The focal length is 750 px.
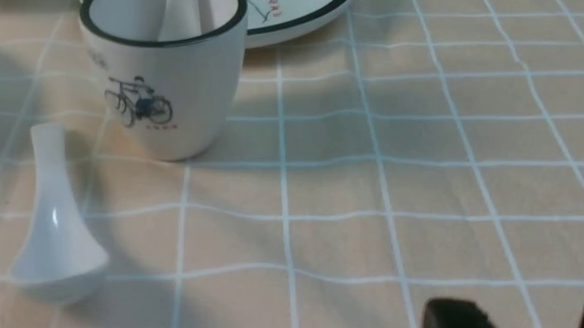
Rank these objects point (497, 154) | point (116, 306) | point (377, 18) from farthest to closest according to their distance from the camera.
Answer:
point (377, 18) → point (497, 154) → point (116, 306)

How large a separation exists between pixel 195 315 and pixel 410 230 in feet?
0.34

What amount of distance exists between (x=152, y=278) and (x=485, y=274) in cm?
13.7

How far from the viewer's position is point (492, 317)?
11.66 inches

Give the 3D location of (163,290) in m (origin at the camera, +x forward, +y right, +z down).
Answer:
(0.306, -0.053, 0.052)

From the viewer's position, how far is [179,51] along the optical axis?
0.31 metres

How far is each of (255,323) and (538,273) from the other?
11.8 cm

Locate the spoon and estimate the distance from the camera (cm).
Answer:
(56, 234), 33.0 cm

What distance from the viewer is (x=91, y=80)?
0.43 meters

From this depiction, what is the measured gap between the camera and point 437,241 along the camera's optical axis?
0.33 m

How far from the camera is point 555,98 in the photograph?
411 mm

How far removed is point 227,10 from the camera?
35.0cm

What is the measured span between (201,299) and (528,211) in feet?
0.50

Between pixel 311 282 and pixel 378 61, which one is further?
pixel 378 61

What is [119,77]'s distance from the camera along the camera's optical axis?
327 millimetres

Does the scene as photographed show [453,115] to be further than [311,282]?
Yes

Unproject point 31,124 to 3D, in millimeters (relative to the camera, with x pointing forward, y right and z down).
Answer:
(394, -139, -21)

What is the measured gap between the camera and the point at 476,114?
0.40m
